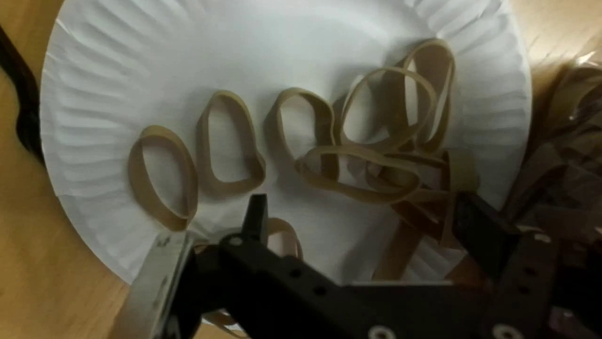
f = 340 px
The true width of the tan strip located at (220, 189) is 1.2 in.
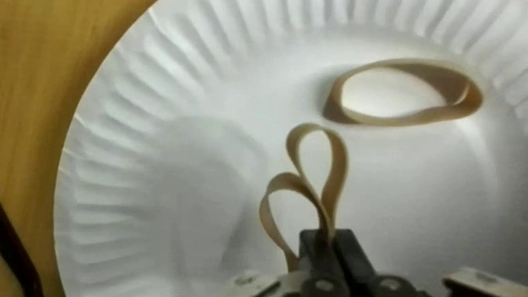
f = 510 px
The true width of the short curled tan strip located at (454, 85) is 1.0 in.
